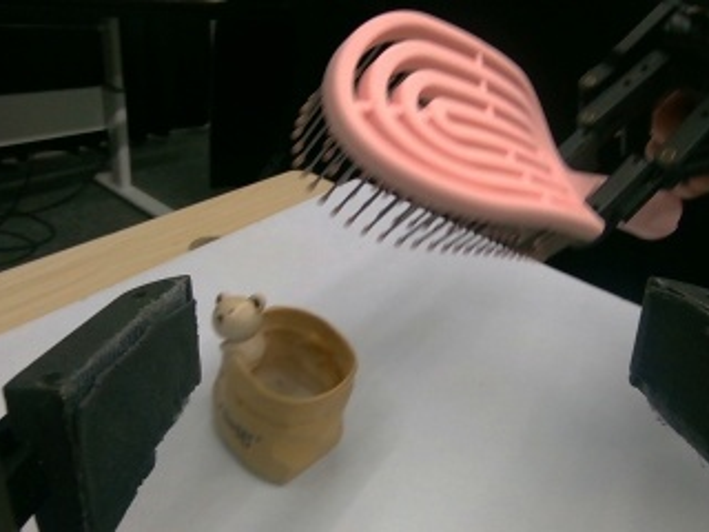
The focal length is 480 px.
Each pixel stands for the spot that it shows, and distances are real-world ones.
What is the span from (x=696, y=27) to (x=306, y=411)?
0.25m

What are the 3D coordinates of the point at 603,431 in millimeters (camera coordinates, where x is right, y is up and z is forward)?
(198, -131, 372)

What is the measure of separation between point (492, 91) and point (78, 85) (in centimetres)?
179.0

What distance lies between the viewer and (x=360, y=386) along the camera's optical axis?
1.198 feet

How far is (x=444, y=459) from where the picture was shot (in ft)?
1.06

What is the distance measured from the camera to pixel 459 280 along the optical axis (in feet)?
1.68

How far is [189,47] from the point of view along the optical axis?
2.08m

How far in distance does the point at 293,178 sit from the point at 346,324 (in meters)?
0.33

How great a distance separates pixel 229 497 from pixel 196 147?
2.22 m

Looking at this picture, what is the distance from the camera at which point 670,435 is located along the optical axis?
0.38 m

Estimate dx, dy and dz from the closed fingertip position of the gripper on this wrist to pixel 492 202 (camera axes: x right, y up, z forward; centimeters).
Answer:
(2.5, 2.5, 2.0)

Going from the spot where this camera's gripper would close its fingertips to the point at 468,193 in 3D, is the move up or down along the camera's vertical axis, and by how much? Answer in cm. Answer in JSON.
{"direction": "up", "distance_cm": 2.7}

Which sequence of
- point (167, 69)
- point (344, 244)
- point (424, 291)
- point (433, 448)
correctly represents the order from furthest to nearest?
point (167, 69), point (344, 244), point (424, 291), point (433, 448)

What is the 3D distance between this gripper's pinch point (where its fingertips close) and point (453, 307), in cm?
36.7

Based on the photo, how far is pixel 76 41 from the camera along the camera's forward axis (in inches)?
60.35

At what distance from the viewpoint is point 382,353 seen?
400 mm

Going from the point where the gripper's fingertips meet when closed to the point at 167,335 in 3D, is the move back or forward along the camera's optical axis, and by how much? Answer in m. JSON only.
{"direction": "back", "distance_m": 0.031}

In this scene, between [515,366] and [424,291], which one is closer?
[515,366]

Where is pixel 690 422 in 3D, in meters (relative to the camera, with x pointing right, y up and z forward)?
(0.056, -0.026, 0.077)

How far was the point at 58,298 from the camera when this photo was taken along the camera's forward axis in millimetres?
411

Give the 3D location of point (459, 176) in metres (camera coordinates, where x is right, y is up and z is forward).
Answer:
(0.029, 0.024, 0.130)

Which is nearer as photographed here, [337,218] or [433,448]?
[433,448]

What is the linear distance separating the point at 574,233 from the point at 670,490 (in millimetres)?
294

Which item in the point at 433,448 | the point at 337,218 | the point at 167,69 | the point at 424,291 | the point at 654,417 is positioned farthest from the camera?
the point at 167,69

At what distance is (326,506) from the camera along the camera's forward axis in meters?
0.28

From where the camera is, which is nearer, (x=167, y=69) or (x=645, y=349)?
(x=645, y=349)

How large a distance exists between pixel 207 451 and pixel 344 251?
267 millimetres
